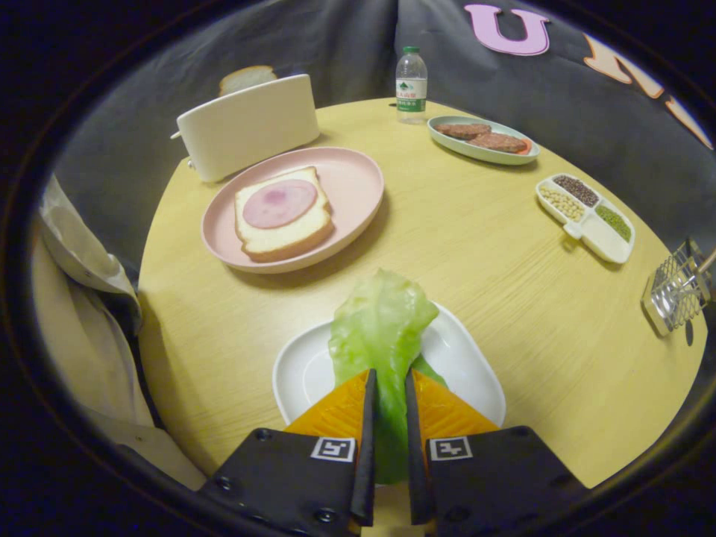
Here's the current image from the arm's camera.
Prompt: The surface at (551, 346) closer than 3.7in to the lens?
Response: no

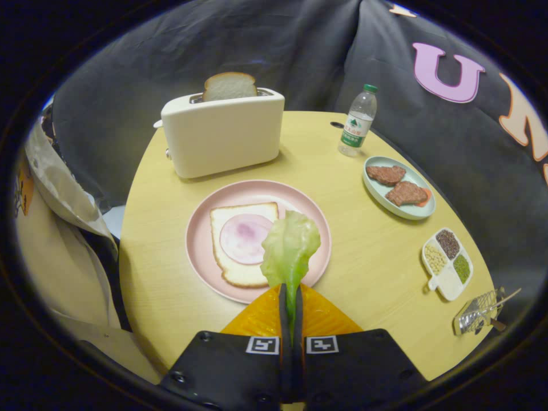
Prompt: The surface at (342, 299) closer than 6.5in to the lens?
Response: no

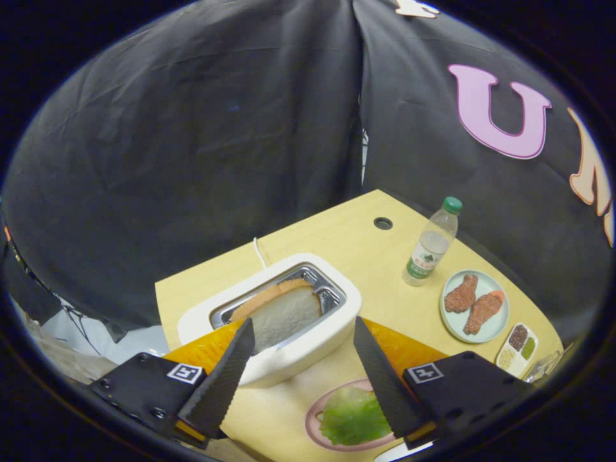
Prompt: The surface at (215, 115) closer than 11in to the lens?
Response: no

